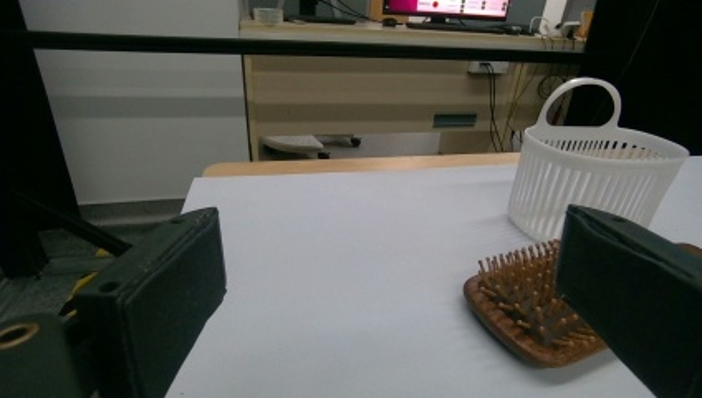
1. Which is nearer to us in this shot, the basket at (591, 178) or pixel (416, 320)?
Pixel (416, 320)
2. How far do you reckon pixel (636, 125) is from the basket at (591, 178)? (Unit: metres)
1.42 meters
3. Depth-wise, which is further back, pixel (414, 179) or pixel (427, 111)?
Pixel (427, 111)
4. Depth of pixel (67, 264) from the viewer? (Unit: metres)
1.21 meters
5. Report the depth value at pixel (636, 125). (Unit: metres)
1.36 meters
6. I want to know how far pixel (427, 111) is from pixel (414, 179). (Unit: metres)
1.21 meters
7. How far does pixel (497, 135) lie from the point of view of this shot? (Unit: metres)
1.70 meters
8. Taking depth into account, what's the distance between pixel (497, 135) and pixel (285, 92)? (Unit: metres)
1.00 meters
